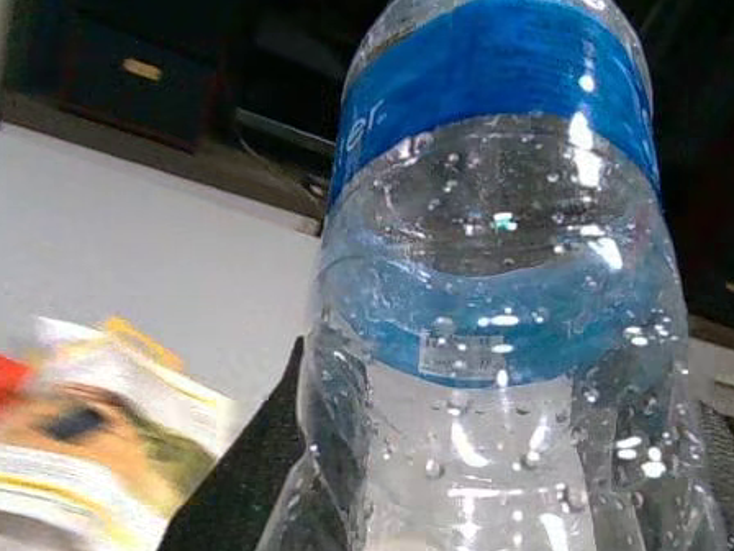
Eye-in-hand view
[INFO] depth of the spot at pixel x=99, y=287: 49 centimetres
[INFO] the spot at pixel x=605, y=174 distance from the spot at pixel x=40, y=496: 21 centimetres
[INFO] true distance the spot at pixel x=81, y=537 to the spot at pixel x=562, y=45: 21 centimetres
